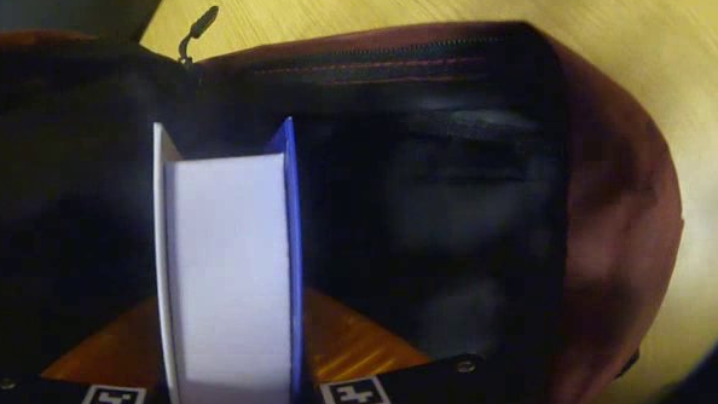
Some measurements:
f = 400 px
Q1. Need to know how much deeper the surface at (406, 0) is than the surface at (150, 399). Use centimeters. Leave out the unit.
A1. 15.0

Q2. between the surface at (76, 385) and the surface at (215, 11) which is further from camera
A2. surface at (215, 11)

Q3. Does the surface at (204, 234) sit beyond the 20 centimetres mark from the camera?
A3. no

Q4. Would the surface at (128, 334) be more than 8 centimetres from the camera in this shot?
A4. yes

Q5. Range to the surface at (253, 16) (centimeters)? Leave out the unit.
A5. 30.7

